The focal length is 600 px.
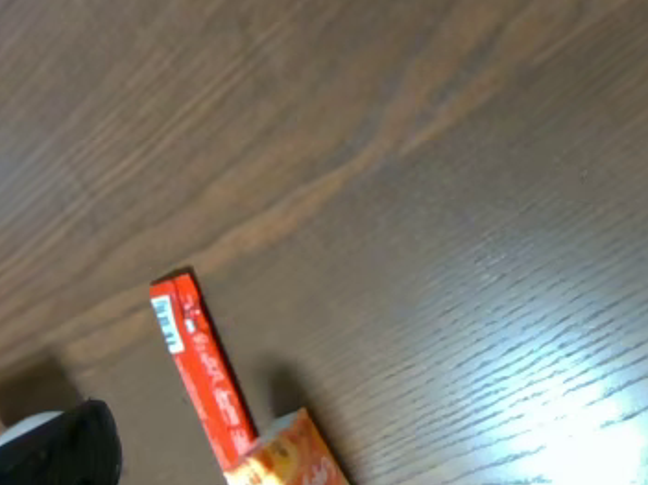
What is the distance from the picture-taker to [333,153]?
11.77 inches

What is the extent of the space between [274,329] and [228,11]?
6.59 inches

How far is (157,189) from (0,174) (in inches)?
4.54

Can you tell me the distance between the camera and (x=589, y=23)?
0.236m

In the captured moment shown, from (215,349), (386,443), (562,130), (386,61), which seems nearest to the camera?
(562,130)

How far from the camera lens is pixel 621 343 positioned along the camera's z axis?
0.261 metres

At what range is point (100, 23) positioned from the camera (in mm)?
338

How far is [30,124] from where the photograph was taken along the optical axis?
37.6 cm

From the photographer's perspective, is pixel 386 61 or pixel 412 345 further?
pixel 412 345

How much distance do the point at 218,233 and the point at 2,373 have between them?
210mm

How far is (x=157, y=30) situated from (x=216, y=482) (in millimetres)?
266

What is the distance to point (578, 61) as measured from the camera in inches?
9.49

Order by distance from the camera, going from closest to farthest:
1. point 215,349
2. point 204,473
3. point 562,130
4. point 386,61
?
point 562,130 → point 386,61 → point 215,349 → point 204,473

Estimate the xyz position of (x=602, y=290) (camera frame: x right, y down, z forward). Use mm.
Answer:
(128, 22, 259)

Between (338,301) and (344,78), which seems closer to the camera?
(344,78)

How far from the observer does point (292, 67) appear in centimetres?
29.7

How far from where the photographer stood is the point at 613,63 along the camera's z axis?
0.235m

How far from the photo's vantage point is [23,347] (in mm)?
425

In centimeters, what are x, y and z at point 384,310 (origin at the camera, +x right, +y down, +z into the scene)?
(3.2, 3.5, 30.8)

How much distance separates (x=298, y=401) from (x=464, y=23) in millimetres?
219

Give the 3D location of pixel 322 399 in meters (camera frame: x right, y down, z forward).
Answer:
(0.000, 0.087, 0.338)

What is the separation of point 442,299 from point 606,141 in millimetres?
108
